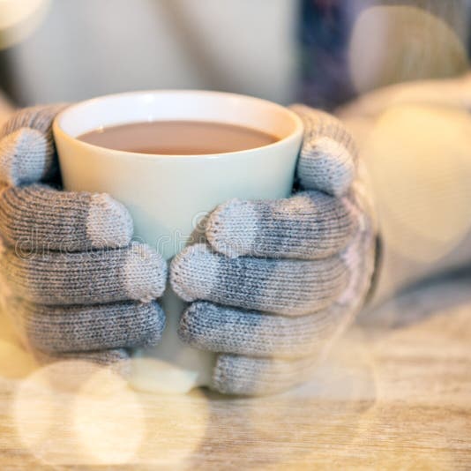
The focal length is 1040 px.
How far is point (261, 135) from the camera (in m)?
0.409
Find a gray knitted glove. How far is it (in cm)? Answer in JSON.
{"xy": [281, 270], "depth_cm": 38.0}
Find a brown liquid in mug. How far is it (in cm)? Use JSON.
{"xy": [178, 137], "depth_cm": 41.4}
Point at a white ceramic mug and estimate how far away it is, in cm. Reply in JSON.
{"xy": [175, 190], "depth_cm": 36.4}
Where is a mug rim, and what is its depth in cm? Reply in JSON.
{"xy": [164, 156], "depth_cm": 35.8}
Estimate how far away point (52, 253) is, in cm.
38.8
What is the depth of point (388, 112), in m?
0.535
